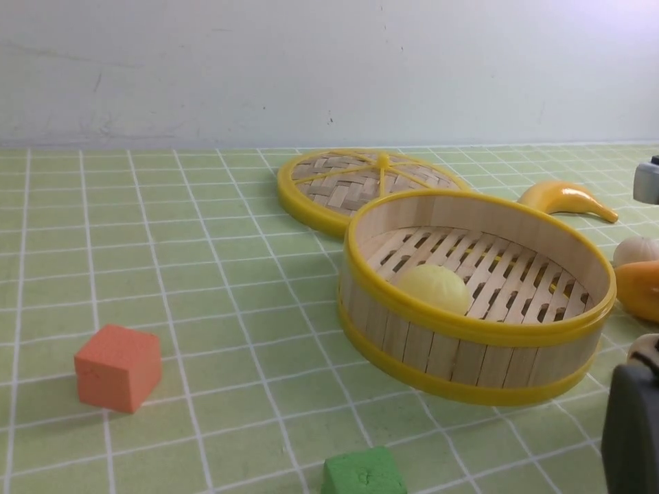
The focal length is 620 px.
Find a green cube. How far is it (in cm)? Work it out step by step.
Position in the image: (362, 472)
Edge pixels: (324, 470), (397, 470)
Span in pixels = 397 − 324 = 73 px
Actual span ≈ 3.8 cm
Distance = focal length × actual span / span in pixels = 620 × 3.8 / 73 = 32.3 cm
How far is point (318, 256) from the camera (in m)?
0.570
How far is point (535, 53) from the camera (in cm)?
91.2
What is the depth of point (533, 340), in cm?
41.1
